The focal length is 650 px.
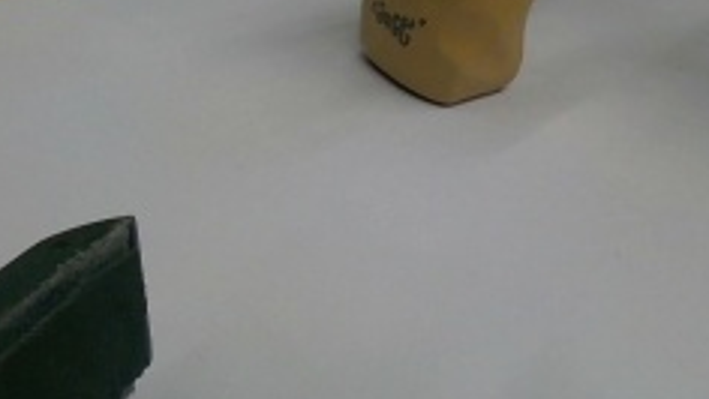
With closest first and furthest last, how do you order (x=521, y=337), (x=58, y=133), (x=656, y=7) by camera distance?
1. (x=521, y=337)
2. (x=58, y=133)
3. (x=656, y=7)

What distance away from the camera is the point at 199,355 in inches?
7.47

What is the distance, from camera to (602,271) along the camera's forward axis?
0.23m

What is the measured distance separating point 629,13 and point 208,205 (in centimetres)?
34.0

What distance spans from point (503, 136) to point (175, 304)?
0.546 feet

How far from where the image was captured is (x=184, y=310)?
0.20m

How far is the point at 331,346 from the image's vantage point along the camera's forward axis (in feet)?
0.64

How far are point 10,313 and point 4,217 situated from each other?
0.18 m

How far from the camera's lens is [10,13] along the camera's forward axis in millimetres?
346

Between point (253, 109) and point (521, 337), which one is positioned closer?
point (521, 337)

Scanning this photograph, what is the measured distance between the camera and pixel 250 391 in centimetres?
18.2

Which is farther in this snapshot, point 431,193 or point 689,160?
point 689,160

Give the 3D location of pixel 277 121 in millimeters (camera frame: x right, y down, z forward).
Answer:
(-33, -34, 289)

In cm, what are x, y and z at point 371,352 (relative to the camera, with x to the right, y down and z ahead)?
(0.5, 4.6, 19.5)

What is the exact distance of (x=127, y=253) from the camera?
0.277 ft

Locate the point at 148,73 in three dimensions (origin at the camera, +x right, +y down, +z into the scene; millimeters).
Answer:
(-95, -59, 311)

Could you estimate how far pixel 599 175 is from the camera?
278 millimetres

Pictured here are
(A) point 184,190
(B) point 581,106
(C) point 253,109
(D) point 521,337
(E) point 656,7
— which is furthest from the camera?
(E) point 656,7

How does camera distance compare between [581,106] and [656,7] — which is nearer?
[581,106]

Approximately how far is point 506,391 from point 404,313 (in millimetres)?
40

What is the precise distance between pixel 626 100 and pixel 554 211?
11.7 centimetres

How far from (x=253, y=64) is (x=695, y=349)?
9.19 inches

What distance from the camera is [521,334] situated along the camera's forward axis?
0.20 metres
